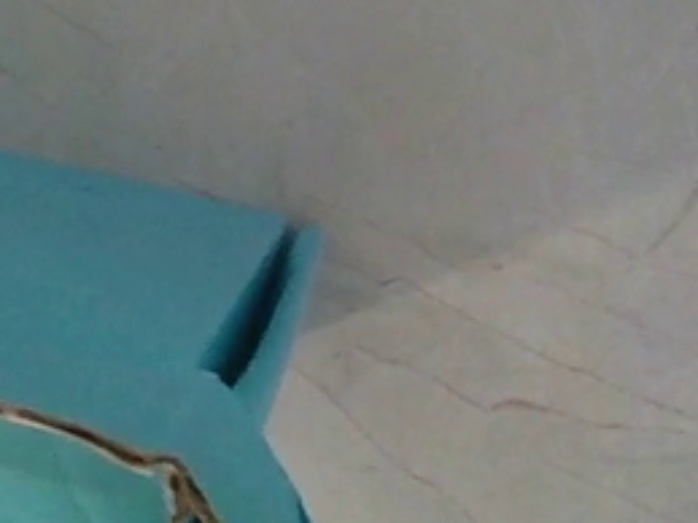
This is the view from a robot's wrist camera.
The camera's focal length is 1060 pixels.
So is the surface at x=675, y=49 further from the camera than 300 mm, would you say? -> No.
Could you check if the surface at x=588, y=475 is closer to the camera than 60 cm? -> Yes.
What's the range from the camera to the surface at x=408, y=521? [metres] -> 0.239 m, roughly.
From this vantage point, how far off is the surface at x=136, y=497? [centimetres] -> Looks like 11.3 cm.
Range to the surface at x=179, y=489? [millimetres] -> Estimated at 111 mm.
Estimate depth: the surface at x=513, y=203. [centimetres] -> Estimated at 22.7 cm.
